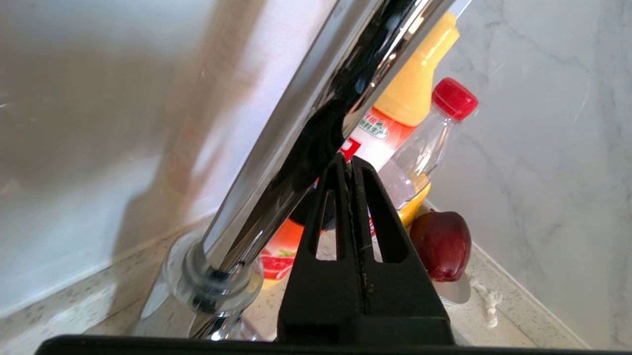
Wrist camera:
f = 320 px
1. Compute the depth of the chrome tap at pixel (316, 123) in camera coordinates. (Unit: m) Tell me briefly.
The distance between the lens and the chrome tap at pixel (316, 123) is 0.099 meters.
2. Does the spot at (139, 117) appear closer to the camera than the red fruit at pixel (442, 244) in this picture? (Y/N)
Y
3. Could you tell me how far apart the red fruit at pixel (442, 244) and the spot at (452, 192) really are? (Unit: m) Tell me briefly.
The distance from the red fruit at pixel (442, 244) to the spot at (452, 192) is 0.098 meters.
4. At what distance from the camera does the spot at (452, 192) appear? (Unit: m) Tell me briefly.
The spot at (452, 192) sits 0.436 meters from the camera.
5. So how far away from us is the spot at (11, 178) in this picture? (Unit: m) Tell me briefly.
The spot at (11, 178) has a depth from the camera of 0.102 meters.
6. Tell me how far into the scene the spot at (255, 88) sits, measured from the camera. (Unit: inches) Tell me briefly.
Looking through the camera, the spot at (255, 88) is about 7.2 inches away.
